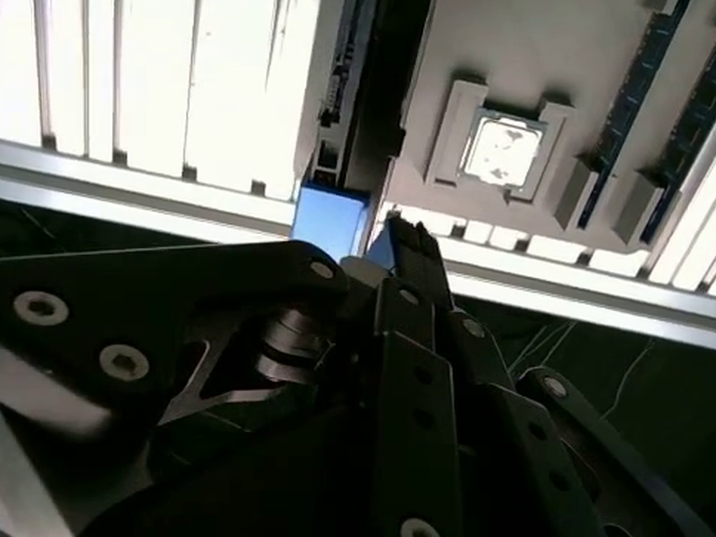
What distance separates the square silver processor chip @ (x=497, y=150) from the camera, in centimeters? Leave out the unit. 30.7
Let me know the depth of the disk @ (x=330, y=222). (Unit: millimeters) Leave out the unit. 176
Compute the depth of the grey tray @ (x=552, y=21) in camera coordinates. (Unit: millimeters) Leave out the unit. 289
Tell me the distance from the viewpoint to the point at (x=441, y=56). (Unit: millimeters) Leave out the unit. 298
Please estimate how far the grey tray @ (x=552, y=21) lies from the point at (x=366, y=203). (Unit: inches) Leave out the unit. 7.1
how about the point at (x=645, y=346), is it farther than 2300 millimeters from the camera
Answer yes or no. no
